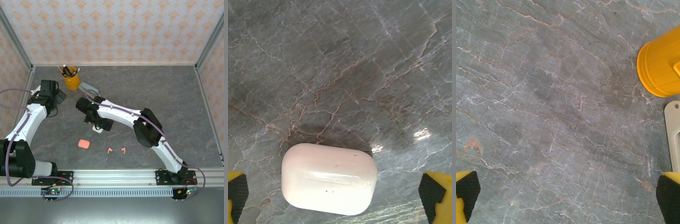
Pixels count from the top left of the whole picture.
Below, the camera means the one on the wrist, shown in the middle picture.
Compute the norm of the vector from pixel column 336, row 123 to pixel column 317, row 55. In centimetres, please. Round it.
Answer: about 4 centimetres
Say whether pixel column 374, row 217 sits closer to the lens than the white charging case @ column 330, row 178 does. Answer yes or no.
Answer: no
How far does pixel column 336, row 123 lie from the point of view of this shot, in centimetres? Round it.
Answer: about 12 centimetres
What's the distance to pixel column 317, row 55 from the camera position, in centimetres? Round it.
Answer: about 11 centimetres
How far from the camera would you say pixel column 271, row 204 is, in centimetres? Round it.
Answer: about 14 centimetres
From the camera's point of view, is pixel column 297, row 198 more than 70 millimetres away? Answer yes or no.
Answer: yes
